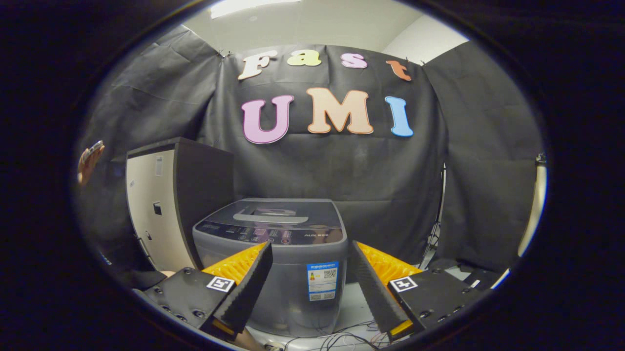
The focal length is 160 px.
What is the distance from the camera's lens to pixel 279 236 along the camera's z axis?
0.311 m

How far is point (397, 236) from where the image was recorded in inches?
31.25

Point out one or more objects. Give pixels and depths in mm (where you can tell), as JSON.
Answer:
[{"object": "washing machine", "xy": [277, 251], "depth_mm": 255}, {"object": "cabinet", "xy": [166, 204]}]

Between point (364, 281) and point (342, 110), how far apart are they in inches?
31.44

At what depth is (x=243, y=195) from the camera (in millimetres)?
791

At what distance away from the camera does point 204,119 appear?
0.731 metres

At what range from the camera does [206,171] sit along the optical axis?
1.279 ft

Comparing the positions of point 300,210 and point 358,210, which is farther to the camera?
point 358,210

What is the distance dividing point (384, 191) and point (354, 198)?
0.529ft

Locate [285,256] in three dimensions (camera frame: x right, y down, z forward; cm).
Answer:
(-5.6, 15.4, 25.6)

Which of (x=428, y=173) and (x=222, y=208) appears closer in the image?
(x=222, y=208)

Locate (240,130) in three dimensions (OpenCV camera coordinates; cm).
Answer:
(-41.6, -32.2, 76.9)

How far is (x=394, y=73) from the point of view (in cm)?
73.6

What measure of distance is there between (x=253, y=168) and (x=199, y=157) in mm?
430

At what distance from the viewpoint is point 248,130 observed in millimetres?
764

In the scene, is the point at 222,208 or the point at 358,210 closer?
the point at 222,208

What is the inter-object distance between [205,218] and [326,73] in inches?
38.72

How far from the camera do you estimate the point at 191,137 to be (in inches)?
27.27
